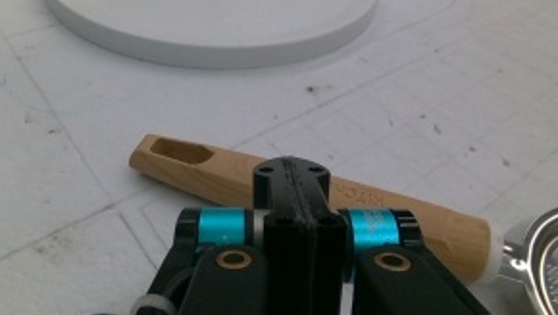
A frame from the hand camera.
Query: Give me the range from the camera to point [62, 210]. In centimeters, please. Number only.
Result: 13.2
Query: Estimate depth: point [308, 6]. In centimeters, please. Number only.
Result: 23.2
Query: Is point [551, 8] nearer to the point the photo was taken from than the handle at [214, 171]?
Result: no
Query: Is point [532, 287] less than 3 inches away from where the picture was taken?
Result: no
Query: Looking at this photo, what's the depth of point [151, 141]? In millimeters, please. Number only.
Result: 146
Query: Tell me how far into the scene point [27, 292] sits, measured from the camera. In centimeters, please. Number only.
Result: 11.1
